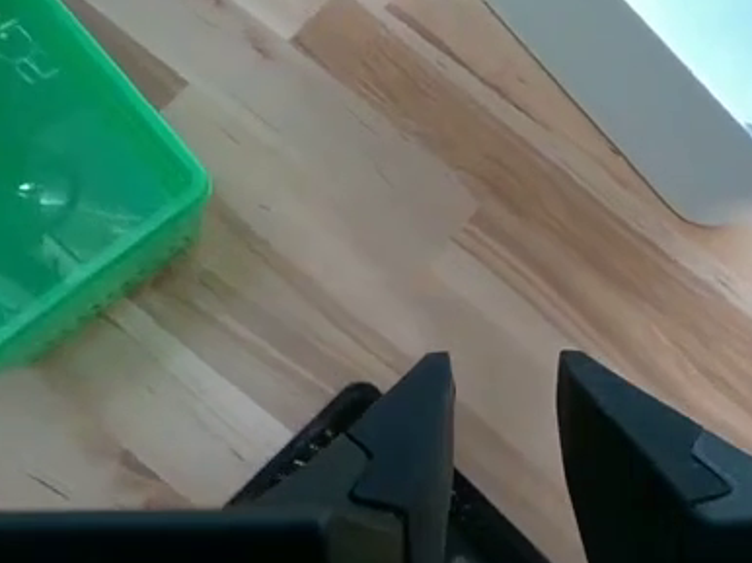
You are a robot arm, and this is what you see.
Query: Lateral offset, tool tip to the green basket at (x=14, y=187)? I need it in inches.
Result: left 8
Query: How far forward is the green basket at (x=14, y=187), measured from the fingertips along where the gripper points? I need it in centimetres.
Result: 16
